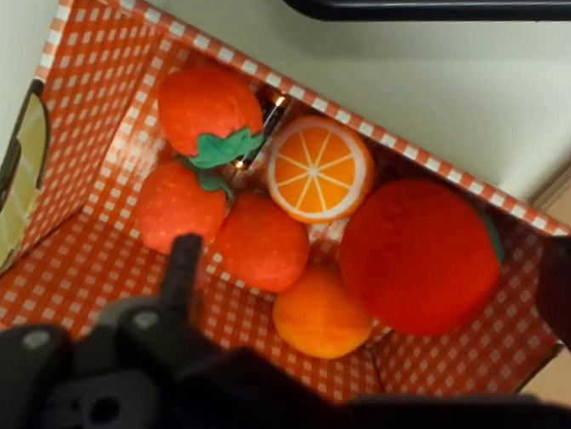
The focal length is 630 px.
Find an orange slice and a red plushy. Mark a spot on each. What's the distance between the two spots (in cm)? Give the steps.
Orange slice: at (323, 162), depth ≈ 31.8 cm
Red plushy: at (417, 249), depth ≈ 29.9 cm
Gap across the image ≈ 6.0 cm
Depth gap = 31.8 − 29.9 = 1.9 cm
Straight-line distance = √(gap across the image² + depth gap²) = √(6.0² + 1.9²) = 6.3 cm
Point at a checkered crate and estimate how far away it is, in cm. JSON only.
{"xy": [76, 265], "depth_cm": 35.7}
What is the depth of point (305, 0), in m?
0.303
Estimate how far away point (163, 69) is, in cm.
34.6
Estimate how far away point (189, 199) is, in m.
0.327
